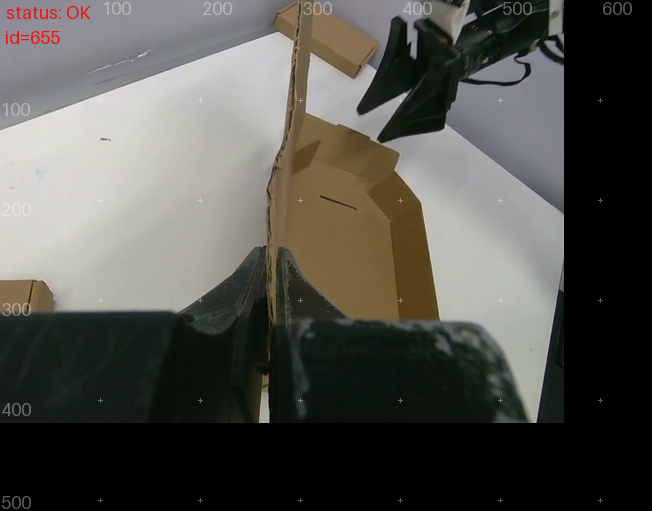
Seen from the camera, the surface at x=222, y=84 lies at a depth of 567mm.
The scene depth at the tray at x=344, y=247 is 463mm.
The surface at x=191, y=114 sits 507mm from the camera.
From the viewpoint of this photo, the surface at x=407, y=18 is 712mm away.
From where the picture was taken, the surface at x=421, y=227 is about 466mm away.
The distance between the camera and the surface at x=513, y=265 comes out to 560mm.
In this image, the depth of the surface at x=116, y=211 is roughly 388mm.
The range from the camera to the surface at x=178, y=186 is 433mm.
